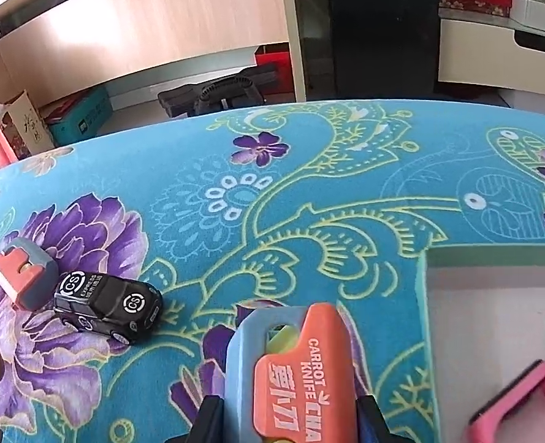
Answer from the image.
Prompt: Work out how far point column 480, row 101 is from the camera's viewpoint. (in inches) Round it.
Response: 48 in

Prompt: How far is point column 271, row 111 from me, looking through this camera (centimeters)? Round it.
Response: 32 cm

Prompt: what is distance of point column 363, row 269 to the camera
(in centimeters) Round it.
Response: 19 cm

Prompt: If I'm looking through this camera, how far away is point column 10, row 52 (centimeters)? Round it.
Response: 119 cm

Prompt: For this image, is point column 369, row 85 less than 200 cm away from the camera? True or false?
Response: true

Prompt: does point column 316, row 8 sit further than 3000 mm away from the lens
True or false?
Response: false

